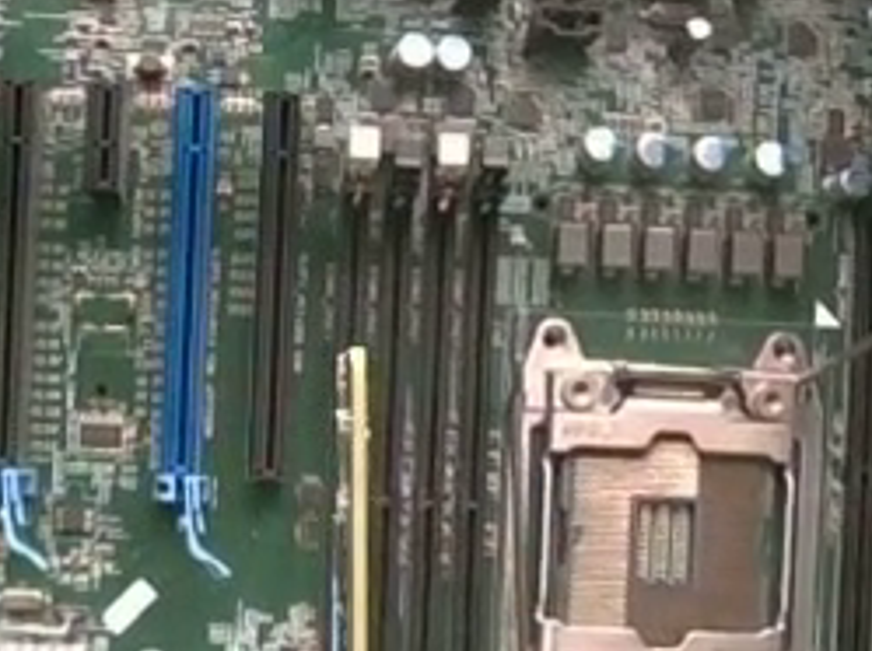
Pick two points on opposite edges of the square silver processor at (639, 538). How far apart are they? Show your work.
Physical size ≈ 7.7 cm
Endpoints: (505, 535), (816, 542)
Apparent size = √((816 - 505)² + (542 - 535)²) = 311 px
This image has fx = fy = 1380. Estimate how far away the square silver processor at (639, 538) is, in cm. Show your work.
Depth = focal length × physical size / apparent size = 1380 × 7.7 / 311 = 34.2 cm
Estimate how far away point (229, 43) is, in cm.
33.0
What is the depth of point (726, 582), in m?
0.334
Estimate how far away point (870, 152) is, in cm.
33.7
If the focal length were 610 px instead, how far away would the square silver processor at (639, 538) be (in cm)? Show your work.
Depth = focal length × physical size / apparent size = 610 × 7.7 / 311 = 15.1 cm
